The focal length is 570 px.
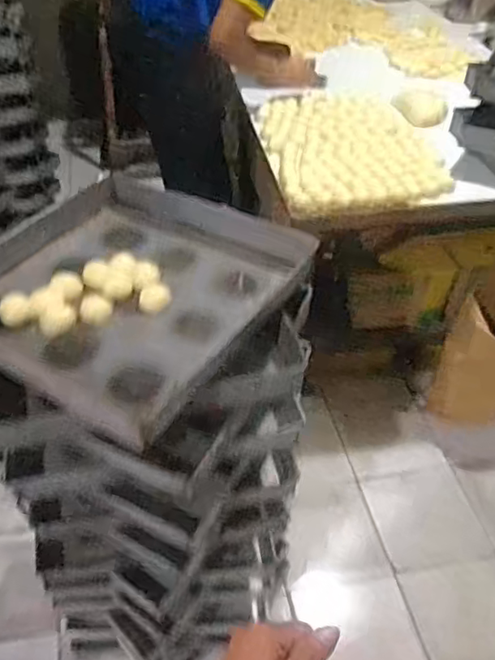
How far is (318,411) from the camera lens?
201.0 centimetres

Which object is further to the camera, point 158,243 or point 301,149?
point 301,149

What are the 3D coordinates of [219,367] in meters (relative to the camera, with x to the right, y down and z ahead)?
(-0.039, 0.052, 0.758)

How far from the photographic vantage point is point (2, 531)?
1.571 meters

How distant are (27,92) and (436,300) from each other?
1612mm

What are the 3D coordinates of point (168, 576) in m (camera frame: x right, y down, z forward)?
(-0.143, 0.445, 1.000)

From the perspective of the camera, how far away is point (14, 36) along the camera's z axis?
1.999 meters

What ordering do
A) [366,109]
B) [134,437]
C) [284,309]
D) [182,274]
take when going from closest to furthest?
[134,437]
[284,309]
[182,274]
[366,109]

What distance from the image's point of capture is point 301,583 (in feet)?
5.107

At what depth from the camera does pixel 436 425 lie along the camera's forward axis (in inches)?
77.19

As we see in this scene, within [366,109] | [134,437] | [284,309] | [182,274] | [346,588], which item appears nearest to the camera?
[134,437]

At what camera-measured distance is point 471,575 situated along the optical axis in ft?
5.191

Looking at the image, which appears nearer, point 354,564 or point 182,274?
point 182,274

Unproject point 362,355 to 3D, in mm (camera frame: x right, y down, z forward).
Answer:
(386, 96, 1991)

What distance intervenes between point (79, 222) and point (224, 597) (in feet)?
2.757

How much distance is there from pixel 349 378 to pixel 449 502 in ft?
1.655

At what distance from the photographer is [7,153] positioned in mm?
2188

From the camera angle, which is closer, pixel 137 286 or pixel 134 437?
pixel 134 437

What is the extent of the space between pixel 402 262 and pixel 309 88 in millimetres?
717

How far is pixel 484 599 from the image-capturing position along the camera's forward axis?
1523 mm

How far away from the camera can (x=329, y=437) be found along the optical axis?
2.017 m

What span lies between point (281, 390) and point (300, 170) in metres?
0.838

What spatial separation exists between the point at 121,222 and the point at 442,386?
1.292 m
